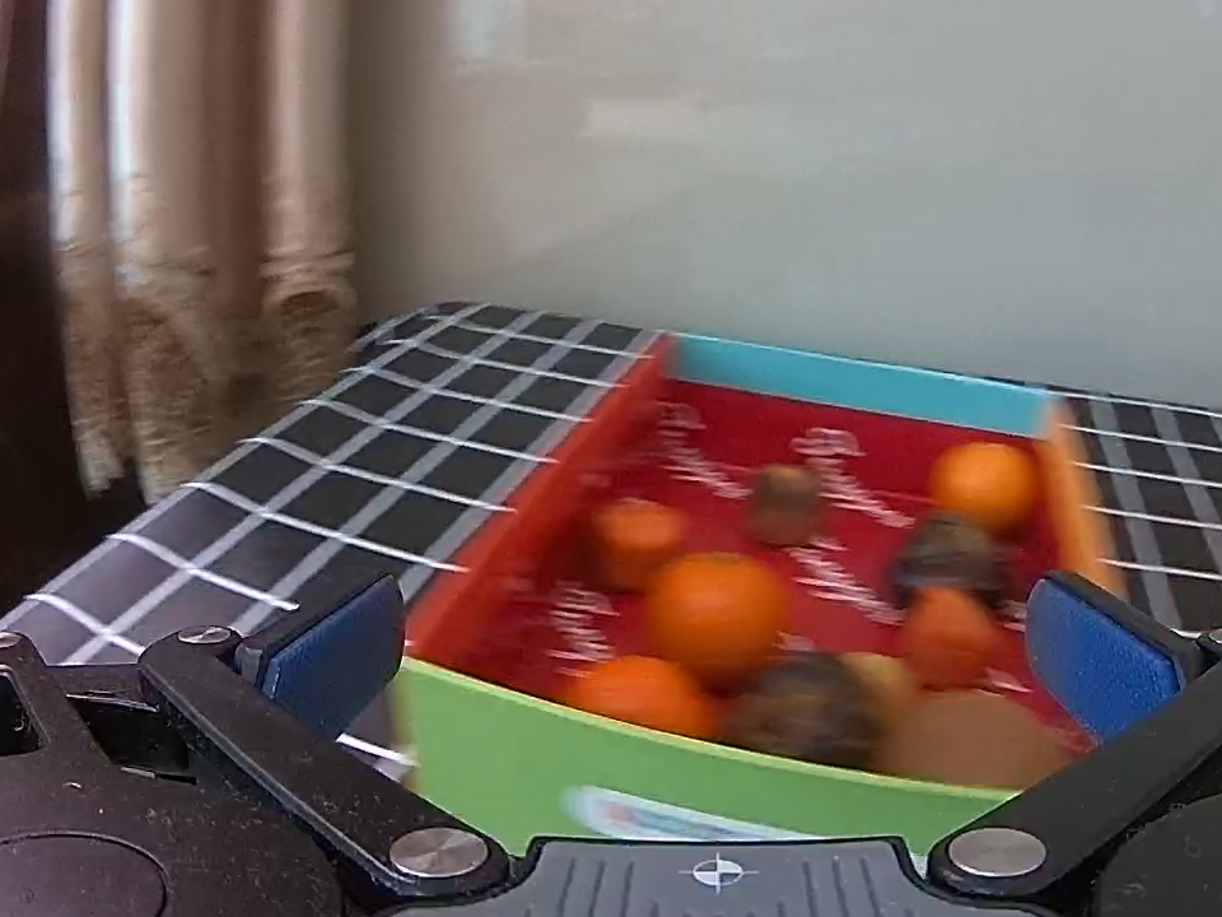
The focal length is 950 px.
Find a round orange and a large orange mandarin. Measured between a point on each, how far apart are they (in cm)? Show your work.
Round orange: pixel (716, 615), depth ≈ 26.4 cm
Large orange mandarin: pixel (638, 690), depth ≈ 22.4 cm
Gap in the image plane ≈ 2.1 cm
Depth gap = 26.4 − 22.4 = 4.0 cm
Straight-line distance = √(gap in the image plane² + depth gap²) = √(2.1² + 4.0²) = 4.5 cm
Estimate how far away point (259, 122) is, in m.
0.578
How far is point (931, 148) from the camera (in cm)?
57.3
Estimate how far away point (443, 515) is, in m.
0.365
